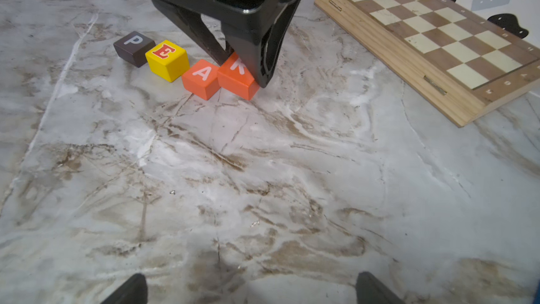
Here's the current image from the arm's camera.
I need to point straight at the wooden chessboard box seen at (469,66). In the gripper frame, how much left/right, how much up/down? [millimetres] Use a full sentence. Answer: In the end effector's frame, pointing the fingers straight at the wooden chessboard box seen at (469,66) calls for a shift of 201 mm right and 74 mm up.
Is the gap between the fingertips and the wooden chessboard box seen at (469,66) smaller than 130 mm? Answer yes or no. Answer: no
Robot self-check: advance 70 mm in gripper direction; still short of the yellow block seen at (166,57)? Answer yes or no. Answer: yes
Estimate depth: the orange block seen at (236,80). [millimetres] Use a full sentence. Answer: The z-distance from the camera to the orange block seen at (236,80) is 163 mm.
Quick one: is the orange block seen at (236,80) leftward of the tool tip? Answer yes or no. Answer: yes
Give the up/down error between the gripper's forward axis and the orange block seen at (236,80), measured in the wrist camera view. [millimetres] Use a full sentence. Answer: The TCP, moving up or down in the tool frame to center on the orange block seen at (236,80), needs to go 67 mm up.
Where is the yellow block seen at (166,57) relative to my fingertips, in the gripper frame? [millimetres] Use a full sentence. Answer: The TCP reaches the yellow block seen at (166,57) after a tool-frame translation of 84 mm left, 80 mm up and 164 mm forward.
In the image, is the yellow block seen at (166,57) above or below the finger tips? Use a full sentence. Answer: The yellow block seen at (166,57) appears above the finger tips in the image.
